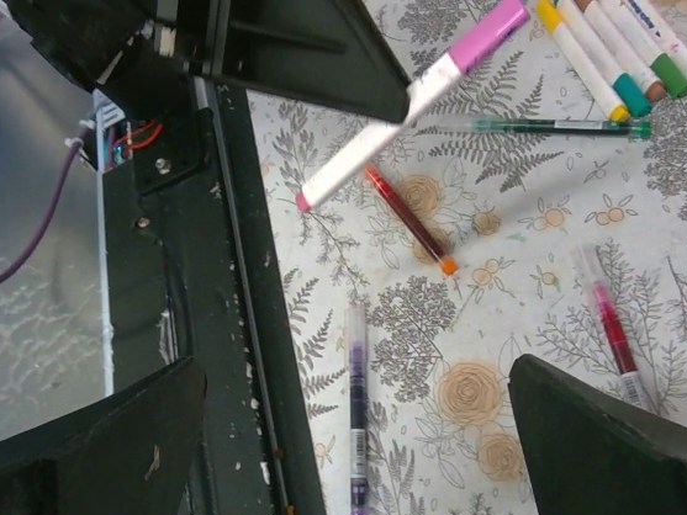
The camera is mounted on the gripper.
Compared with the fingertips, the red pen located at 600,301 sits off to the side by 14.2 centimetres right.
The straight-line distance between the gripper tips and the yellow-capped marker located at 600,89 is 31.1 centimetres.
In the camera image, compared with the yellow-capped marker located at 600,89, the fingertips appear lower.
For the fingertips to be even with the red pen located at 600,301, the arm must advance 11.9 centimetres.
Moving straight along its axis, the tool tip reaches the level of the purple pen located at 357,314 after 14.6 centimetres.
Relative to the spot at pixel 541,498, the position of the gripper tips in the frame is higher.
